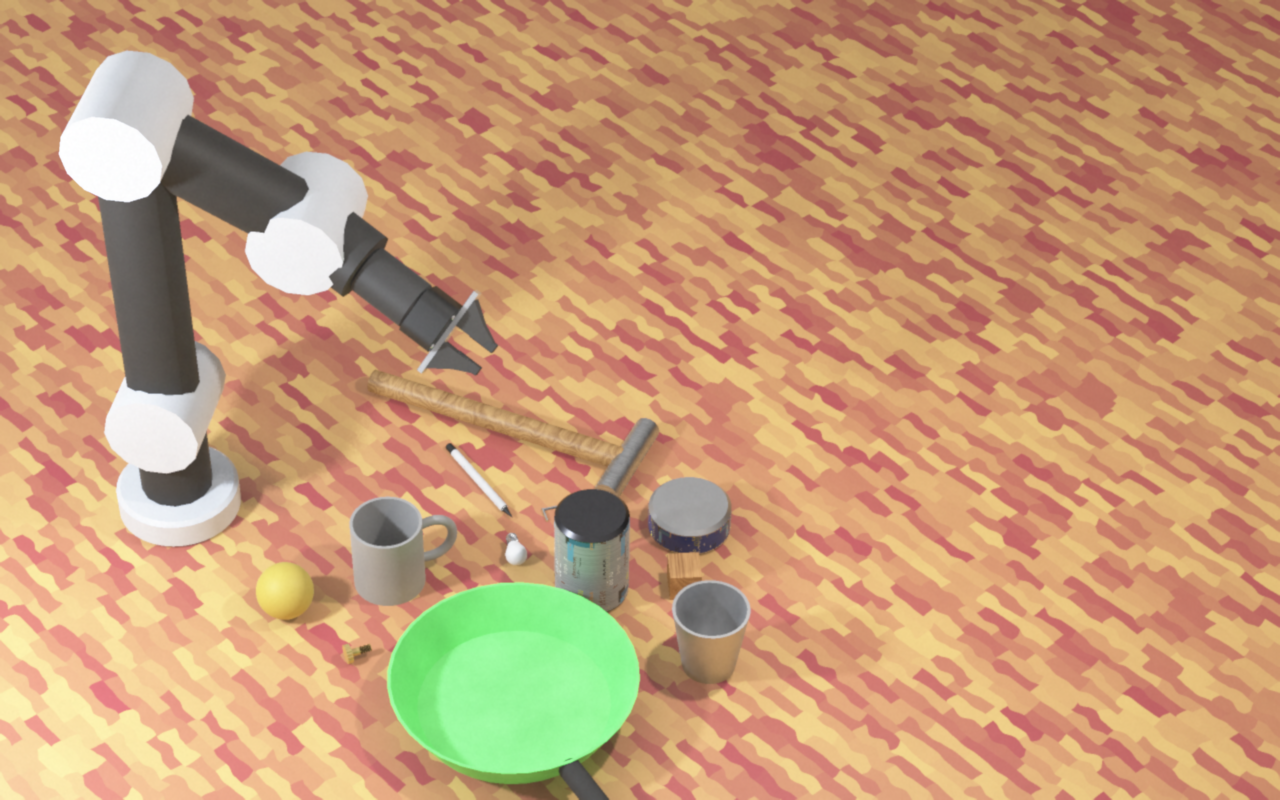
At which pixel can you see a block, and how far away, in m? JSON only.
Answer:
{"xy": [682, 571], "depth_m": 2.685}

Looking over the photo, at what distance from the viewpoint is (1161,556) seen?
2.754 meters

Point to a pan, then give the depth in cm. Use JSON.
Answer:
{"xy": [515, 683], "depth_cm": 261.1}

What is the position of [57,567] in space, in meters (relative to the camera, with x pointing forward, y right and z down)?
(2.720, -0.588, 0.169)

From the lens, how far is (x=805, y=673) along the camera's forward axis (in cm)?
263.1

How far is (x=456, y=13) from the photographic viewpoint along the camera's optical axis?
343.5 centimetres

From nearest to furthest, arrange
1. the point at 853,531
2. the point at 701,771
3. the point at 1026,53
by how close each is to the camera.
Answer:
the point at 701,771 → the point at 853,531 → the point at 1026,53

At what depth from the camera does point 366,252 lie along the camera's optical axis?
100.49 inches

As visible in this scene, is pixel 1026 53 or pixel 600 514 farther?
pixel 1026 53

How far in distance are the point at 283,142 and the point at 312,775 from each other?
97.4 centimetres

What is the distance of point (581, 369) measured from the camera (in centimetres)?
294.8

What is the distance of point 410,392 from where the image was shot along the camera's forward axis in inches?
113.55

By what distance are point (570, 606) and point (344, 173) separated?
0.475 metres

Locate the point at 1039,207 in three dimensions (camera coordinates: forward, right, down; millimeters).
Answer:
(3165, 469, -226)

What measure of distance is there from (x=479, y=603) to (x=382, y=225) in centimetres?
63.8

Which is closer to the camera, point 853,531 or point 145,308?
point 145,308

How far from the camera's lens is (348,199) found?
257.8cm

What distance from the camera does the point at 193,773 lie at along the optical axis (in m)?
2.529

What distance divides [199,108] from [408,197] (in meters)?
0.313
